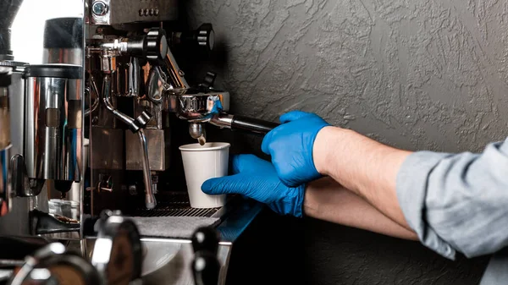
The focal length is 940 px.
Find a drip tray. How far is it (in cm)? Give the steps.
Location: (177, 207)
Endpoints: (137, 209), (222, 209)
Size in pixels = 222 - 137 = 85 px
Physical size ≈ 13.4 cm
Distance from the camera = focal length × physical size / size in pixels = 940 × 13.4 / 85 = 148.2 cm
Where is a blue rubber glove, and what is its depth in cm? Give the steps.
Location: (258, 185)
Endpoints: (208, 179), (302, 200)
Size in pixels = √((302 - 208)² + (200 - 179)²) = 96 px
Physical size ≈ 15.0 cm
Distance from the camera = focal length × physical size / size in pixels = 940 × 15.0 / 96 = 146.9 cm
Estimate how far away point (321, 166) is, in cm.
131.1
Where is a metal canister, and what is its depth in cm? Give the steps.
Location: (53, 122)
Endpoints: (53, 64), (55, 184)
Size in pixels = √((55 - 53)² + (184 - 64)²) = 120 px
Physical size ≈ 15.6 cm
Distance from the camera = focal length × physical size / size in pixels = 940 × 15.6 / 120 = 122.2 cm
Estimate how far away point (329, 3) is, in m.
1.597
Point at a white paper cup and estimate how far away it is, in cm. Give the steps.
Location: (204, 171)
Endpoints: (201, 207), (207, 143)
Size in pixels = √((207 - 201)² + (207 - 143)²) = 64 px
Physical size ≈ 10.0 cm
Distance from the camera = focal length × physical size / size in pixels = 940 × 10.0 / 64 = 146.9 cm
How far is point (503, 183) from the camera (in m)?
1.074
